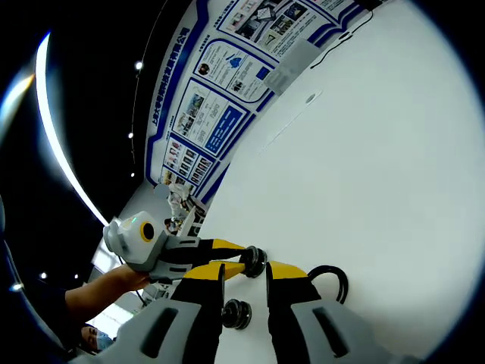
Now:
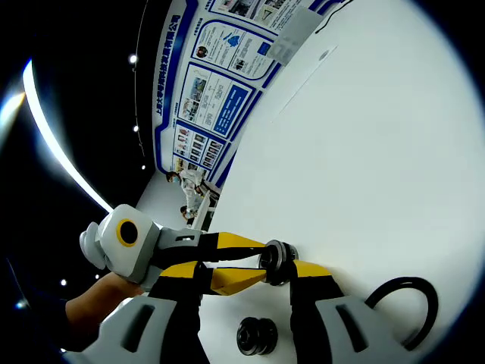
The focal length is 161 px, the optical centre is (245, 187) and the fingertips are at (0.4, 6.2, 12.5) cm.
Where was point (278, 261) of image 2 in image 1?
[253, 259]
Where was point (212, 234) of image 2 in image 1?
[208, 240]
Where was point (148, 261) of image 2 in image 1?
[156, 256]
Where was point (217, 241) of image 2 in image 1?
[212, 245]
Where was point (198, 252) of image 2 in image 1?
[197, 251]
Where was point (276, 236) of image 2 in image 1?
[254, 242]
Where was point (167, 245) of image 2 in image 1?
[172, 246]
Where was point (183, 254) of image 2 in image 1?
[185, 253]
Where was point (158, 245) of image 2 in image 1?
[165, 245]
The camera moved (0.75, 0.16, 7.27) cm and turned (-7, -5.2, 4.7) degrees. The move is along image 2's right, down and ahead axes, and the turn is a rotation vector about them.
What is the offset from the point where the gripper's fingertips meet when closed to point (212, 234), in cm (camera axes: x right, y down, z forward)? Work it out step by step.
Match in image 1: (208, 240)
Lens distortion: small
Corrected for the turn = (208, 240) rotated by (7, 5.2, -4.7) degrees = (227, 220)
Disparity in x = 227 - 212 = 15 px
Pixels from centre = 227 - 245 = -18 px
Depth = (focal length · move right - pixels from centre · move ahead) / disparity = (161 · 0.75 - (-18) · 7.27) / 15 = (120.75 - (-130.86)) / 15 = 251.61 / 15 = 16.8 cm
Right of the camera ≈ -3.6 cm
Down from the camera ≈ 5.2 cm
From the fingertips = (right, down, depth) - fingertips = (-3.6, 5.2, 16.8) - (0.4, 6.2, 12.5) = (-4.0, -1.0, 4.3) cm
Between the fingers? no
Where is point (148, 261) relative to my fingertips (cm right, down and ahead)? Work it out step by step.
Match in image 1: (156, 256)
Lens distortion: too large to triangulate
Estimated depth ≈ 13.6 cm
Right of the camera ≈ -10.5 cm
Down from the camera ≈ 7.9 cm
From the fingertips = (right, down, depth) - fingertips = (-10.5, 7.9, 13.6) - (0.4, 6.2, 12.5) = (-10.9, 1.7, 1.1) cm
Between the fingers? no
